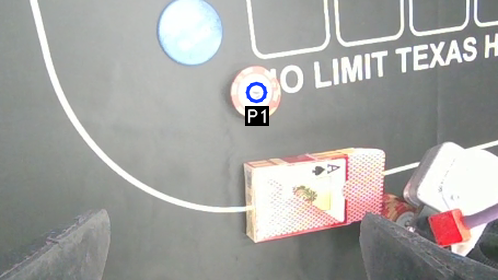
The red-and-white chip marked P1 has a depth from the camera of 33.8 cm.
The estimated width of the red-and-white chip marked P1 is 4.2 cm.
